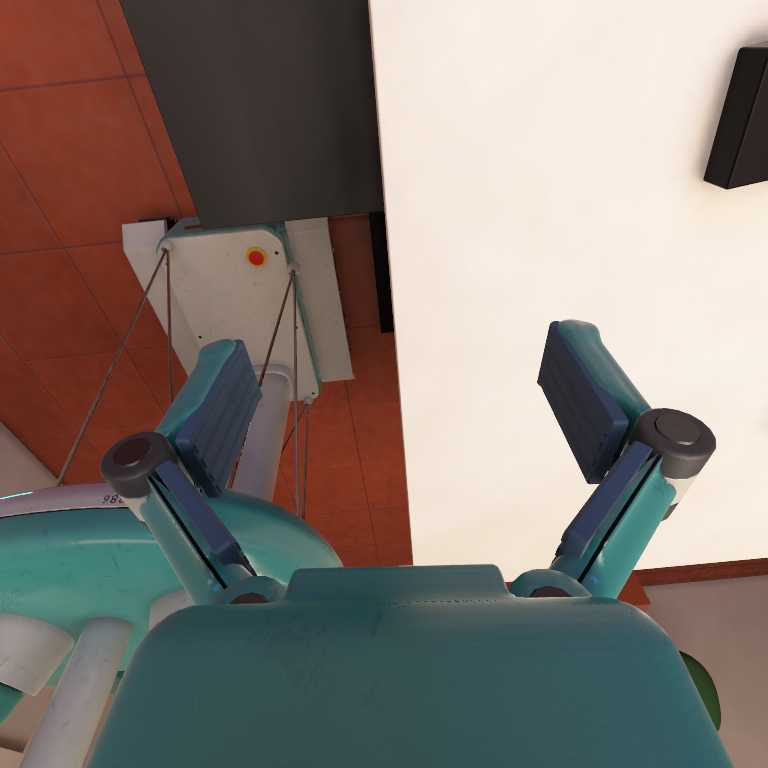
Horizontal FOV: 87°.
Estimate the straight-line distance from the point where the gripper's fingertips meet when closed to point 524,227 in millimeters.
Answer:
290

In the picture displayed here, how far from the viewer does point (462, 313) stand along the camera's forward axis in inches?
16.43

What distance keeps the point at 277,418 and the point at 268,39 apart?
2.409 ft

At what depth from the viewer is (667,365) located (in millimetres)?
478

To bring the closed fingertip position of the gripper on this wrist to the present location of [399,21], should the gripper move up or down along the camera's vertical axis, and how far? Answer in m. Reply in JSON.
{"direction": "up", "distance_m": 0.234}

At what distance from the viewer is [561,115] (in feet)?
1.018

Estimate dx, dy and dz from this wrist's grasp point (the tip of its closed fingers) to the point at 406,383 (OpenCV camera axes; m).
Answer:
(0.022, 0.008, 0.338)

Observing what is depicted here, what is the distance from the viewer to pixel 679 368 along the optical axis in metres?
0.482

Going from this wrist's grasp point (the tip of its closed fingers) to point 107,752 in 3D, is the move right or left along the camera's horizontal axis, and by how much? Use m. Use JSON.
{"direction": "left", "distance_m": 0.034}

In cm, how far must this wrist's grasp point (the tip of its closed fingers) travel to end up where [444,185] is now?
26.0

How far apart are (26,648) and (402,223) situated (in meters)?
0.603

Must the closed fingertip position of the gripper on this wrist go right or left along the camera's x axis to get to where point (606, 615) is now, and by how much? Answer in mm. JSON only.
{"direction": "right", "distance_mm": 24}

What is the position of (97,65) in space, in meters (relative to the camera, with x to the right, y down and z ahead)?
(-0.622, -0.692, 0.881)

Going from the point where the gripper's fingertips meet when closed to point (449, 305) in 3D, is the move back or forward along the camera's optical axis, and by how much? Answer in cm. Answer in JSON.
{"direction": "forward", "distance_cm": 27.4}

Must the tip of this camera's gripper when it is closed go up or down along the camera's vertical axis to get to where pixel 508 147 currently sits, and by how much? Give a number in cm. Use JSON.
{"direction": "up", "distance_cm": 18.0}

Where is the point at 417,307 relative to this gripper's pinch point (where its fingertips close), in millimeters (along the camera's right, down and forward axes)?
(30, -69, 274)

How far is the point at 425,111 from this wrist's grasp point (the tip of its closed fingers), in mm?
259

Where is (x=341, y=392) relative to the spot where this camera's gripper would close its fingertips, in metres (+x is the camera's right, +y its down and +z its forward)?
(-0.163, 0.040, 1.383)

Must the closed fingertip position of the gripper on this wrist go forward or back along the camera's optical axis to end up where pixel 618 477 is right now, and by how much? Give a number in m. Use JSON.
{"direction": "back", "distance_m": 0.055}

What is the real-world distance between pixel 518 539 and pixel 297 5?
0.837m
